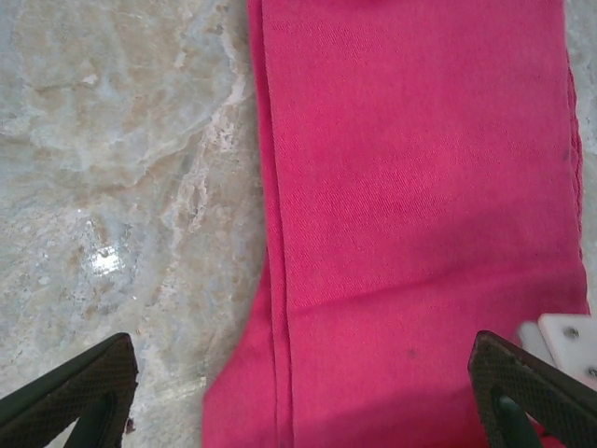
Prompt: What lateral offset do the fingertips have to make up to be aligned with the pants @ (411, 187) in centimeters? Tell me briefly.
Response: Estimate: 7.2 centimetres to the right.

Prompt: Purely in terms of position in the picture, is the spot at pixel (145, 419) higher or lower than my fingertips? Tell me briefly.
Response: In the picture, the spot at pixel (145, 419) appears lower than the fingertips.

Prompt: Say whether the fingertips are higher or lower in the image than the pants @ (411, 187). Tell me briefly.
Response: The fingertips are lower in the image.

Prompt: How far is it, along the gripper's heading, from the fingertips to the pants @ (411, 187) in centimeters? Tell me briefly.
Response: Something like 15.6 centimetres.

